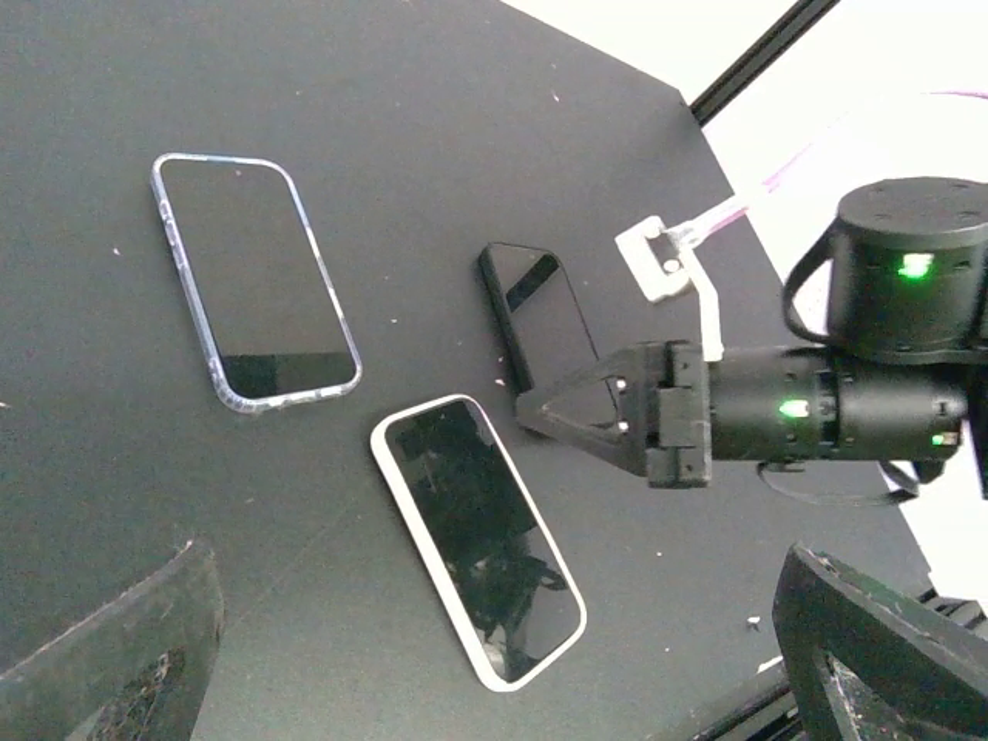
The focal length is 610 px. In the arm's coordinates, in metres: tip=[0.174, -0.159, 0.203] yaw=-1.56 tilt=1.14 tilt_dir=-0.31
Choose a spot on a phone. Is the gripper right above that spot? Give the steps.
Phone: pixel (502, 579)
Going straight down, the gripper lands at: (208, 694)
Error right in the picture: about 0.129 m
Error up in the picture: about 0.064 m
Picture right, in the arm's axes = (cos(yaw), sin(yaw)) = (cos(-1.56), sin(-1.56)) = (0.011, -1.000)
Picture up, in the arm's axes = (-sin(yaw), cos(yaw)) = (1.000, 0.011)
Move = error right * picture right + error up * picture up = 0.129 * (0.011, -1.000) + 0.064 * (1.000, 0.011) = (0.065, -0.128) m
Goal = tip + move = (0.174, -0.159) + (0.065, -0.128) = (0.239, -0.287) m
Length of the move = sqrt(0.065^2 + (-0.128)^2) = 0.144 m
Lined up (within 0.02 m)? 0.144 >= 0.02, so no
